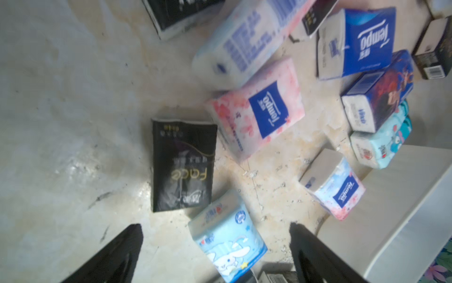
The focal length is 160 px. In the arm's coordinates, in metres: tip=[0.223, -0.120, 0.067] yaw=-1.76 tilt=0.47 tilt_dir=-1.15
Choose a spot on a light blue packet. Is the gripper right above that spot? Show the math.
Light blue packet: at (227, 242)
Going straight down, the gripper lands at: (202, 200)
Error right in the image ~ 0.020 m
Error up in the image ~ -0.039 m
Image right, in the arm's axes = (cos(yaw), sin(yaw)) = (cos(-1.76), sin(-1.76)) = (-0.188, -0.982)
Image up, in the arm's axes = (-sin(yaw), cos(yaw)) = (0.982, -0.188)
Move = error right * image right + error up * image up = 0.020 * (-0.188, -0.982) + (-0.039) * (0.982, -0.188) = (-0.042, -0.012) m
Goal = tip + move = (0.223, -0.120) + (-0.042, -0.012) = (0.181, -0.132) m
Length of the move = sqrt((-0.042)**2 + (-0.012)**2) = 0.044 m
Lined up (within 0.02 m)? 0.044 >= 0.02, so no
